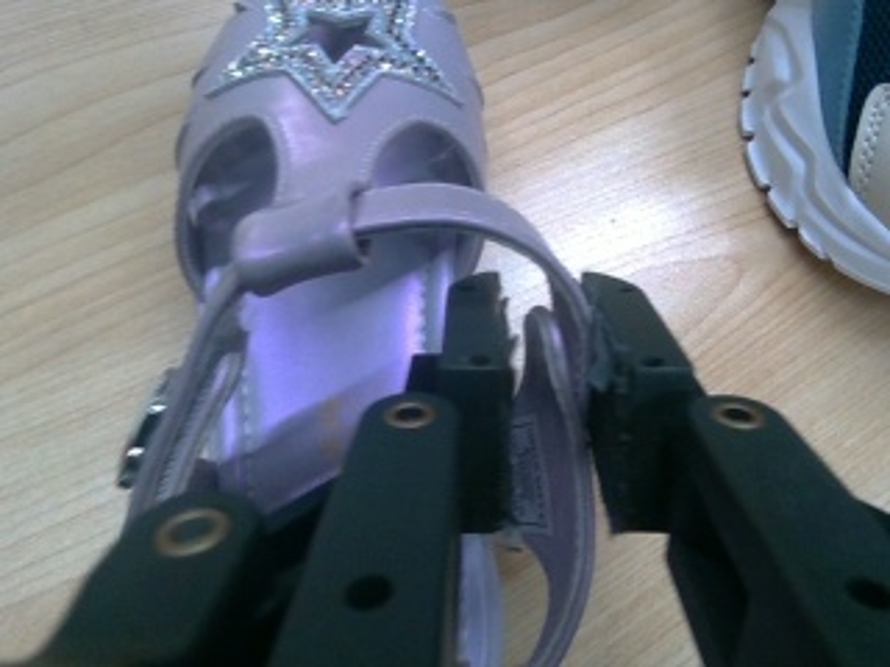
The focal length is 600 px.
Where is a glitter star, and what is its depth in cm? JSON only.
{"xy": [335, 43], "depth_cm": 10.0}
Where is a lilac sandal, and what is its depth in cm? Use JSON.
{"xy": [337, 215], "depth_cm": 7.2}
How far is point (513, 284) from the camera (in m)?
0.159
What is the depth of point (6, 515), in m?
0.121
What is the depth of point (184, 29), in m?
0.173
